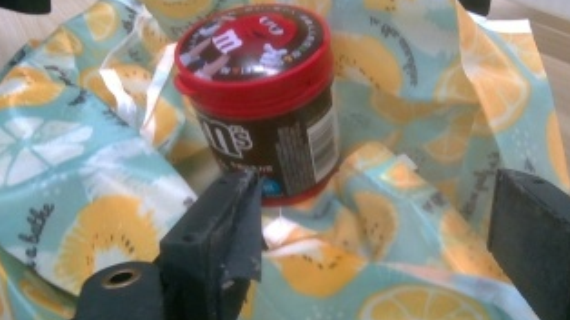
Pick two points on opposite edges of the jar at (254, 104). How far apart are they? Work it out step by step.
True size ≈ 5.5 cm
Opposite edges: (194, 108), (332, 100)
Size in pixels = √((332 − 194)² + (108 − 100)²) = 138 px
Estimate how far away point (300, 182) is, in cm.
18.1
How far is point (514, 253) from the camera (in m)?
0.089
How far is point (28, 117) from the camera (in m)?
0.152
